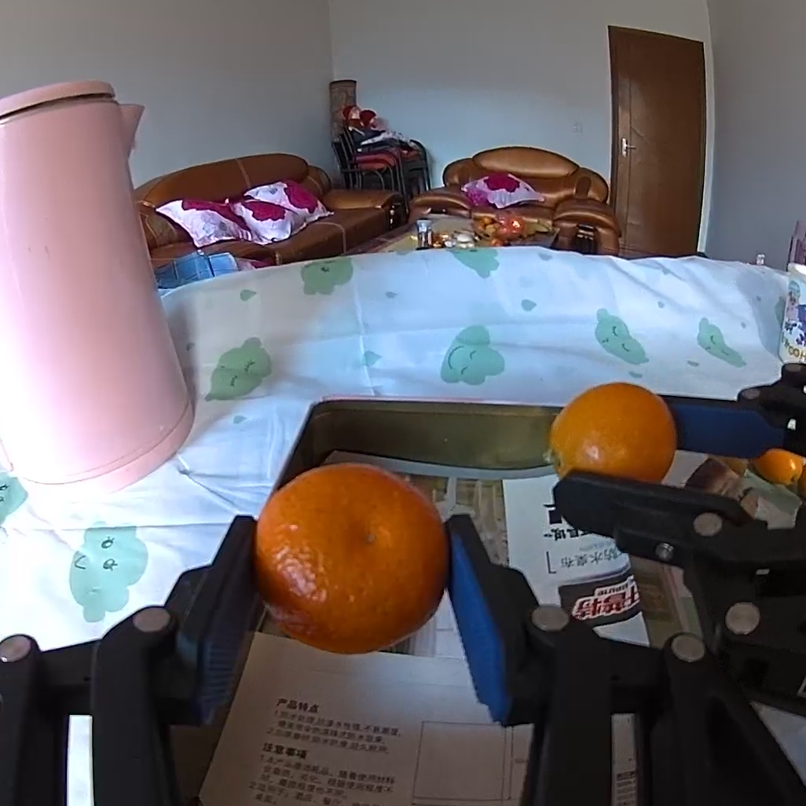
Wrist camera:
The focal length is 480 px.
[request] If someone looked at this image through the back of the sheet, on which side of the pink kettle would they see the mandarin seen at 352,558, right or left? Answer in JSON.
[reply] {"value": "left"}
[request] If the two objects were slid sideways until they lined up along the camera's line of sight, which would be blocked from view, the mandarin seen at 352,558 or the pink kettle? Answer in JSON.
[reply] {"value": "the pink kettle"}
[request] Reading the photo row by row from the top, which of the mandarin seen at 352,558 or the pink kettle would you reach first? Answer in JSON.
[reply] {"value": "the pink kettle"}
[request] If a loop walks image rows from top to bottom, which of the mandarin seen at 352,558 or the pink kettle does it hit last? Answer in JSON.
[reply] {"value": "the mandarin"}
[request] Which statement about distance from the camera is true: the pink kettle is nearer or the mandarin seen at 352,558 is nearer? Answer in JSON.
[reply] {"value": "the mandarin is nearer"}
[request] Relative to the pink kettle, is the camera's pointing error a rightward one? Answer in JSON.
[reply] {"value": "yes"}
